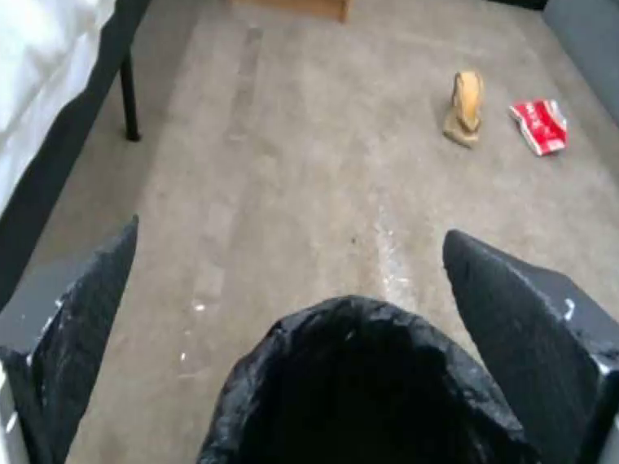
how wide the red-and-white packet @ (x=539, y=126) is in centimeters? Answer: Just about 12 centimeters.
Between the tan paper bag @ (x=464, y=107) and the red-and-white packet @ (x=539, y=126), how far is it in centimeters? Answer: Estimated: 25 centimeters.
